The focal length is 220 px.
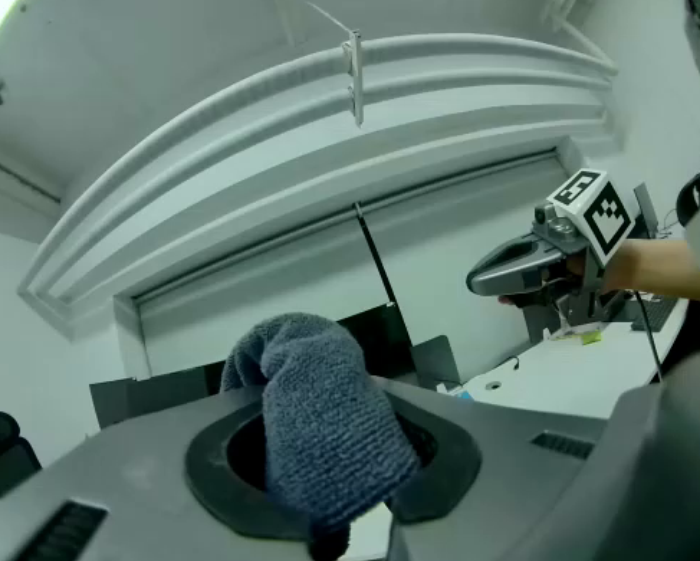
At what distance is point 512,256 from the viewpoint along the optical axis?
0.796 ft

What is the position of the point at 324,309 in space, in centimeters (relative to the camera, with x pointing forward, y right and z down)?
(116.5, -13.8, 16.1)

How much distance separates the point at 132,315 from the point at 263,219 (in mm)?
1279

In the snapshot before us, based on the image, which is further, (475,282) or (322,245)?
(322,245)

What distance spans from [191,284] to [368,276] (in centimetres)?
114.0

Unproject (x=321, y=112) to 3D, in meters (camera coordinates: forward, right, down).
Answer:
(0.744, -0.100, -0.687)

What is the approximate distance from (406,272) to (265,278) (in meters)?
0.799

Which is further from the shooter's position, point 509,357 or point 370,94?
point 509,357

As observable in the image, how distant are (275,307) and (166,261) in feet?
2.391

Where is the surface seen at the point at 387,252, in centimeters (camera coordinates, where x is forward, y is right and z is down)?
(119.8, 20.8, -15.4)

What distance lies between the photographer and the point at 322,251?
1212 millimetres

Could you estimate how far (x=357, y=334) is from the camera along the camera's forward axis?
0.734 meters

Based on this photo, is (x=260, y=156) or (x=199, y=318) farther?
(x=199, y=318)

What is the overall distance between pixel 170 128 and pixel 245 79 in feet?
1.060

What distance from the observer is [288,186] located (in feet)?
3.566

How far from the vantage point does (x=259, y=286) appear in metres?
1.193

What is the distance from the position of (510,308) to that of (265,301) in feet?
4.648

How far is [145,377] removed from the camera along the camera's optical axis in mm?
1065

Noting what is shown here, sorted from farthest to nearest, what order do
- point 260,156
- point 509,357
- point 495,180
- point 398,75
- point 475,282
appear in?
point 495,180 > point 509,357 > point 260,156 > point 398,75 > point 475,282

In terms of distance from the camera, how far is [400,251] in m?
1.197

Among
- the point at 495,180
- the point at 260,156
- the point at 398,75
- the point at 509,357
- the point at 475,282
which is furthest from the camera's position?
the point at 495,180

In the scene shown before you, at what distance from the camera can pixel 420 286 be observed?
1166 millimetres

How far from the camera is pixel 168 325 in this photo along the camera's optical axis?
117.2cm
